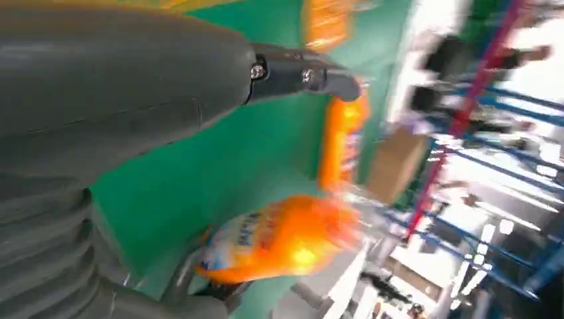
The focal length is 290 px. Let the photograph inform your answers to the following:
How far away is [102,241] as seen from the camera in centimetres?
29.5

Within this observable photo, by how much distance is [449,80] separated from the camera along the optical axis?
882mm
